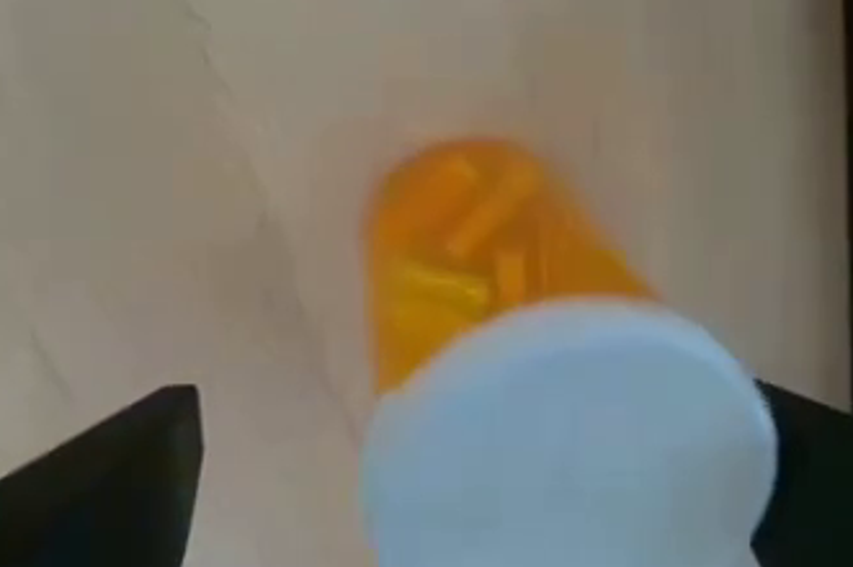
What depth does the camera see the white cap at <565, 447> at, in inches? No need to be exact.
~3 inches
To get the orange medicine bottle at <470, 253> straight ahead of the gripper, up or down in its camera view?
Up
